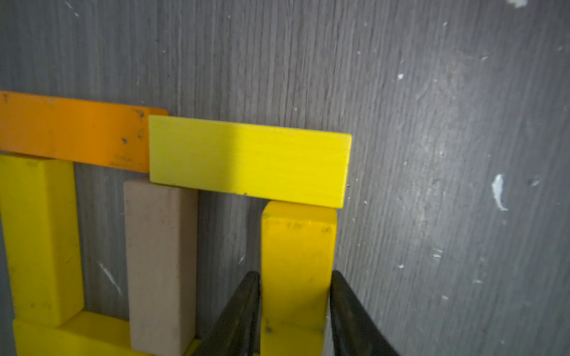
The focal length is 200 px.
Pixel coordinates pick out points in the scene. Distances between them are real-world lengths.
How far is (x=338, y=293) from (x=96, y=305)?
0.496 ft

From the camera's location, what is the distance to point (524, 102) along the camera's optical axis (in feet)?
0.272

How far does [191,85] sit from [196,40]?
0.020 m

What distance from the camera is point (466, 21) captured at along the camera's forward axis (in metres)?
0.082

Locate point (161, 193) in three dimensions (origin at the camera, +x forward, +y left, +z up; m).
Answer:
(0.092, 0.060, -0.010)

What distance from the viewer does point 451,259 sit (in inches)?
3.74

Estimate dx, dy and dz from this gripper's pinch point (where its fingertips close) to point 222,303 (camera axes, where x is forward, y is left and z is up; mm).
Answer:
(18, 39, -21)

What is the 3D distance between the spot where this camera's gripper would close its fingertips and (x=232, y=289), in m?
0.038

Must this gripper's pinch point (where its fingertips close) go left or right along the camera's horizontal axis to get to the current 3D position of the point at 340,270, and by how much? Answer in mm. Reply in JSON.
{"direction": "right", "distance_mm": 26}

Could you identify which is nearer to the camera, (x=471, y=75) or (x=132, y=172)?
(x=471, y=75)

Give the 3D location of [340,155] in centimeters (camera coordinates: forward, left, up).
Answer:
(8.0, -2.0, 0.6)

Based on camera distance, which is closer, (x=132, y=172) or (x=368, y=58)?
(x=368, y=58)

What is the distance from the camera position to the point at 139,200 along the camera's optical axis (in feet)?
0.306

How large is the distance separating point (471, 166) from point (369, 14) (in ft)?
0.253

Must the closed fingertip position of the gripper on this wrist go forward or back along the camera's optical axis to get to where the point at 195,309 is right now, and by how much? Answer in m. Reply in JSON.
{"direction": "forward", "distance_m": 0.019}

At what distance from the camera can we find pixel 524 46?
0.080 meters

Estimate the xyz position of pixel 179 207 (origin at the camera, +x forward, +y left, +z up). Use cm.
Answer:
(9.2, 5.1, -1.6)

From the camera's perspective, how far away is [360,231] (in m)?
0.099

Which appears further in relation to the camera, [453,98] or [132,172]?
[132,172]

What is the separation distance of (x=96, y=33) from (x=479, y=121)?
18.7 cm

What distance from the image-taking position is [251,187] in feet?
0.280

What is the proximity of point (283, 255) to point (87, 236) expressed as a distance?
123mm

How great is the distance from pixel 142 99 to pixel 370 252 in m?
0.138

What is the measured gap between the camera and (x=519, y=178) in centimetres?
8.7

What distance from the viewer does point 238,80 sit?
96 millimetres
